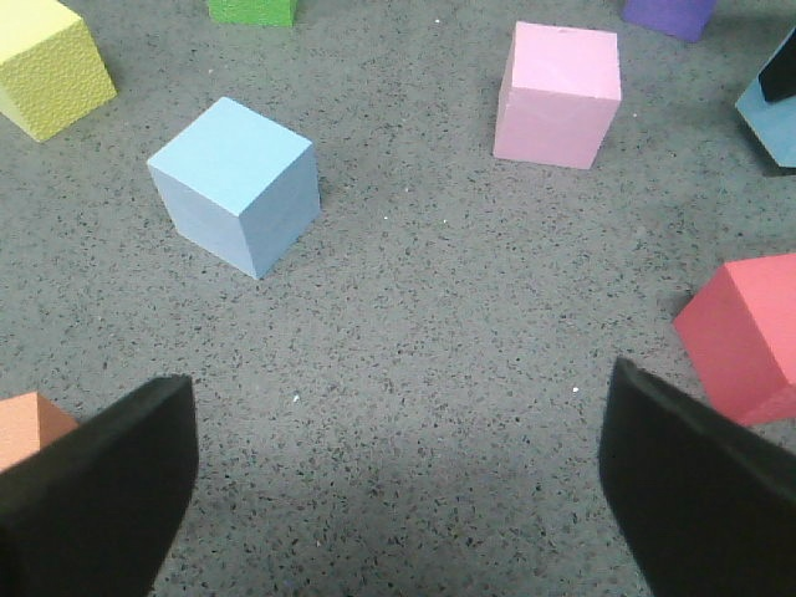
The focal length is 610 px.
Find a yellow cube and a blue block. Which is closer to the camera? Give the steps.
Yellow cube: pixel (54, 75), depth ~ 36.9 cm
Blue block: pixel (236, 177), depth ~ 30.3 cm
Comparison: 30.3 < 36.9
Answer: blue block
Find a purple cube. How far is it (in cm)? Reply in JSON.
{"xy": [680, 19], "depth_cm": 45.6}
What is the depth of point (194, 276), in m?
0.342
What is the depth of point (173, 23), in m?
0.457
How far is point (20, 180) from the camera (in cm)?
37.3
